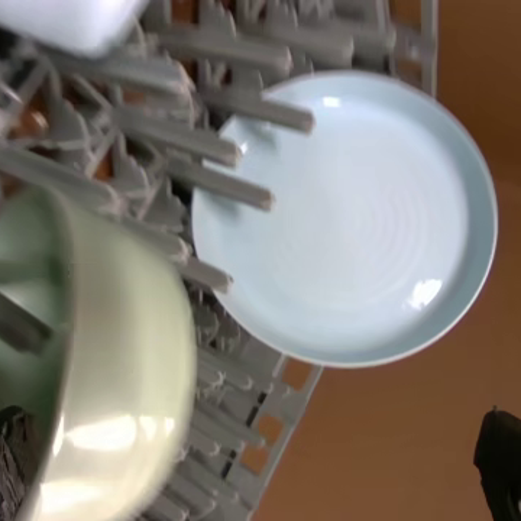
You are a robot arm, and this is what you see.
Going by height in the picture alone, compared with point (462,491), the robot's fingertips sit higher.
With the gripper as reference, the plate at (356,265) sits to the right.
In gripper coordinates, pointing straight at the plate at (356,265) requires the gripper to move down.
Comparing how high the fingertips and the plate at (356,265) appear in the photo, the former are lower.
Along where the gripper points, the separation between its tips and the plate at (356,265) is 21 cm.
